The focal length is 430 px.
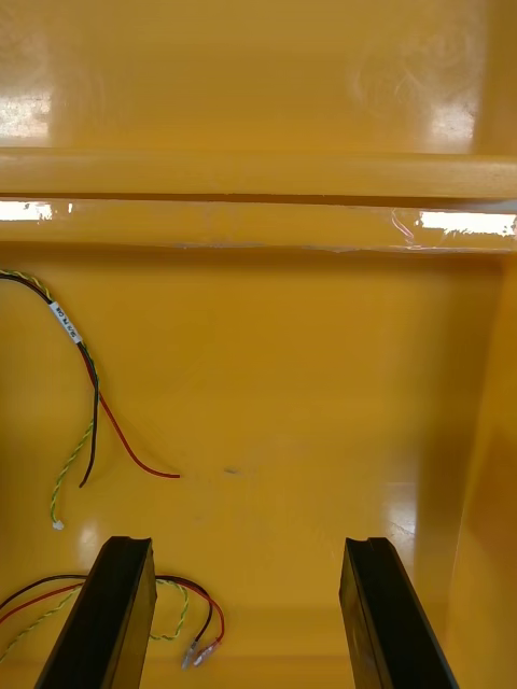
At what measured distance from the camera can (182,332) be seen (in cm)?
22.9

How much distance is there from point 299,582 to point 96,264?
0.752 ft

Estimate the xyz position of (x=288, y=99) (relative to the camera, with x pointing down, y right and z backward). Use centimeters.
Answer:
(-11.8, 1.9, -20.3)

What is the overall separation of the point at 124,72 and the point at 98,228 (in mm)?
96

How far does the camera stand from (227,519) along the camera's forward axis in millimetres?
257

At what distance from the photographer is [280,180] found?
152mm

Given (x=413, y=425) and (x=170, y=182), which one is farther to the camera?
(x=413, y=425)

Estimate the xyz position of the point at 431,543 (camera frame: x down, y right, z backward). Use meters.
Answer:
(0.126, 0.115, -0.267)

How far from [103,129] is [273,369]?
0.484ft

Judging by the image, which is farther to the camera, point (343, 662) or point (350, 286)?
point (343, 662)

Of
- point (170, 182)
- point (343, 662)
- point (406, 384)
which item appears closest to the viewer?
point (170, 182)

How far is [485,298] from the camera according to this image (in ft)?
0.761

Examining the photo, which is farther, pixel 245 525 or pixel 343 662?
pixel 343 662

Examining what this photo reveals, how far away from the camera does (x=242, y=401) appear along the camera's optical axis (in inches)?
9.42

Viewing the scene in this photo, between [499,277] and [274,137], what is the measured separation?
14.1 cm

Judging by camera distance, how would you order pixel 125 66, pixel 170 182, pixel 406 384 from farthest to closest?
pixel 406 384, pixel 125 66, pixel 170 182

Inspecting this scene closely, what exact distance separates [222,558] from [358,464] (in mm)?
103

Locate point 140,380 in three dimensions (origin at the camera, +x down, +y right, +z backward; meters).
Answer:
(0.020, -0.060, -0.234)

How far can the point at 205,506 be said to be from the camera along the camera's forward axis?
25.4cm

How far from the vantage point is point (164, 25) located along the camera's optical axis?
0.633 feet

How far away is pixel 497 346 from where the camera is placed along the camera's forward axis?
23.5 centimetres

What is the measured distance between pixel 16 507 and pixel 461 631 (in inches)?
11.29

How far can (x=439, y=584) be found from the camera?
0.900ft
